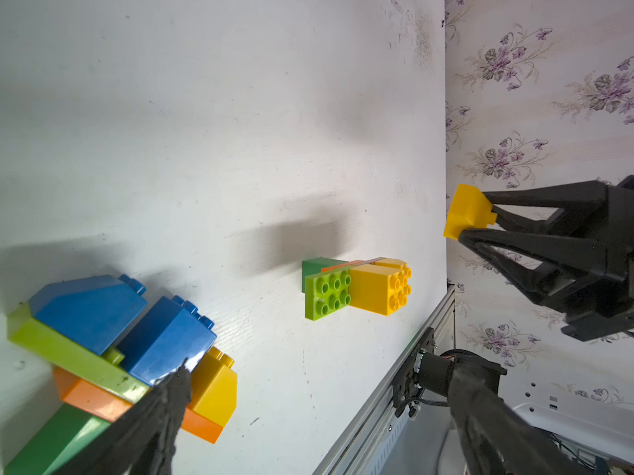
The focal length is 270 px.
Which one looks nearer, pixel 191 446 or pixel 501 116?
pixel 191 446

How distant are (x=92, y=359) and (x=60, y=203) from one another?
0.075 meters

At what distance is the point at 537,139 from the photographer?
1.981ft

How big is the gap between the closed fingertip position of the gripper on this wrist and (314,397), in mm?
242

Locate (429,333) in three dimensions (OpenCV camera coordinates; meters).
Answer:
(0.250, 0.200, 0.591)

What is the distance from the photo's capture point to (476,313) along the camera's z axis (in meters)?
0.762

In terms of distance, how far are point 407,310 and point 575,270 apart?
0.352 meters

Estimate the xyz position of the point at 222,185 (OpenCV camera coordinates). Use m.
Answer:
(-0.072, -0.037, 0.203)

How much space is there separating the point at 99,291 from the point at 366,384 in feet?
1.219

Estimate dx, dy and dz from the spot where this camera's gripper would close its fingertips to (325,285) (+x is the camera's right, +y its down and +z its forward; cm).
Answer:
(0.6, -1.4, 11.6)

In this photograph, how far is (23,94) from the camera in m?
0.125

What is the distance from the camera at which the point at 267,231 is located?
0.239 m

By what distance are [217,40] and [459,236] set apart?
235 millimetres

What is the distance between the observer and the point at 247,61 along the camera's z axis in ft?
0.703

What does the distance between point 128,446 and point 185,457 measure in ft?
0.549

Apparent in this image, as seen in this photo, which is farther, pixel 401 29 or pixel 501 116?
pixel 501 116

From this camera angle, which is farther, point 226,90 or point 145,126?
point 226,90

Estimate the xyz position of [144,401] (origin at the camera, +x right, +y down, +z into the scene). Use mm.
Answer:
(-50, 45, 78)

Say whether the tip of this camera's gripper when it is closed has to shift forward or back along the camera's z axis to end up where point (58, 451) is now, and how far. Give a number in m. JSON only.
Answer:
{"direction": "forward", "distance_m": 0.024}

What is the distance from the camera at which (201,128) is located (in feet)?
0.618

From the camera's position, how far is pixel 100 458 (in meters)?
0.061

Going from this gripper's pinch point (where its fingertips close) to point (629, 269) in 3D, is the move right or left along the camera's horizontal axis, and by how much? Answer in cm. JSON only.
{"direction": "right", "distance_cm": 19.1}

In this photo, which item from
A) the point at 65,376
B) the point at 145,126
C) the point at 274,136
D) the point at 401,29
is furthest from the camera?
the point at 401,29

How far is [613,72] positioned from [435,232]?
1.425 ft

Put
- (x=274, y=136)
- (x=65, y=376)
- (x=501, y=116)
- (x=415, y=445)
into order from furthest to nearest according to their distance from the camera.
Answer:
(x=501, y=116) → (x=415, y=445) → (x=274, y=136) → (x=65, y=376)

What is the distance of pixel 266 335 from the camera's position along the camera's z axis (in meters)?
0.245

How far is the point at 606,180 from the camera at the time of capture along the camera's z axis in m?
0.552
